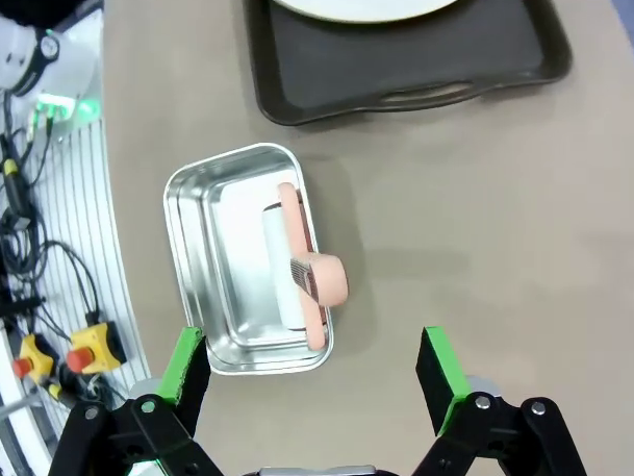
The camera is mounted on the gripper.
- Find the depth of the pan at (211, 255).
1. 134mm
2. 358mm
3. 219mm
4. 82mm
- 2
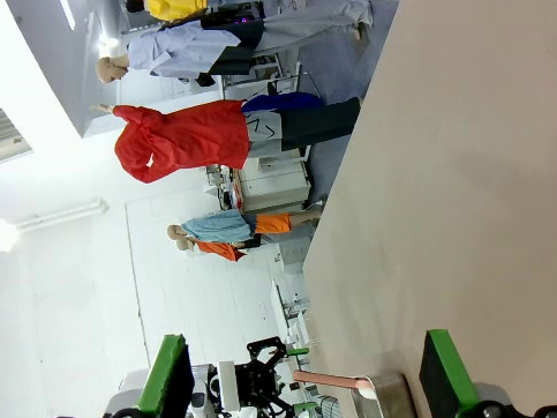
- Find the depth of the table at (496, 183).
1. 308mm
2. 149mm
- 1
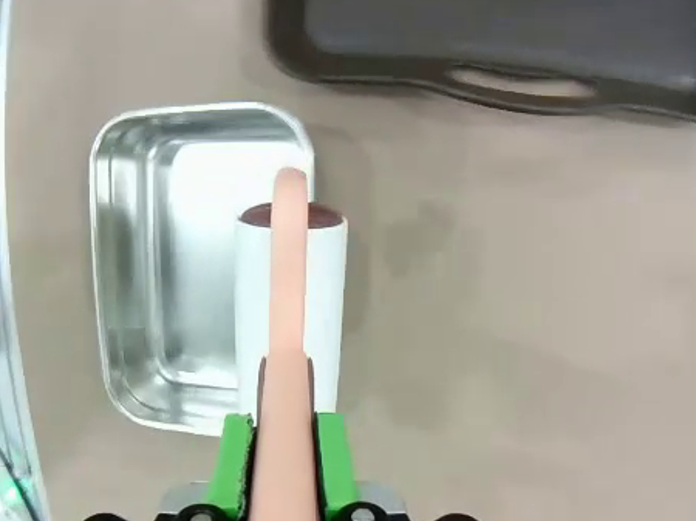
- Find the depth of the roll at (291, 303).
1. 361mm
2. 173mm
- 2
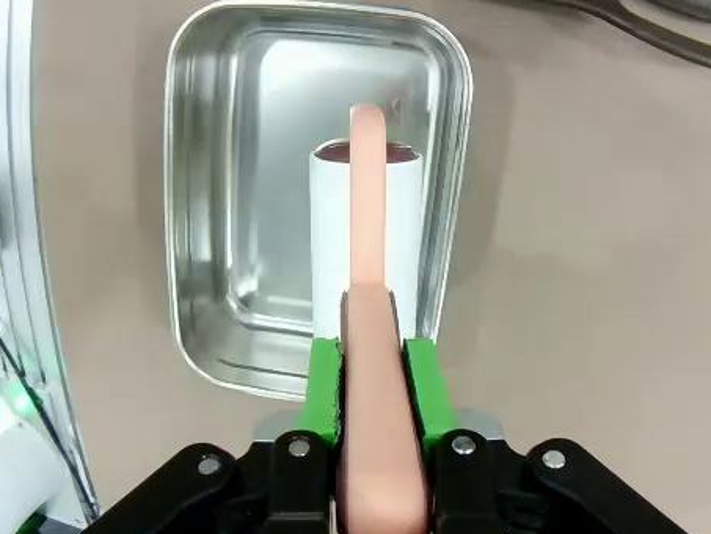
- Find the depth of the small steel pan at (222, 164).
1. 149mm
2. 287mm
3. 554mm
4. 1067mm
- 2
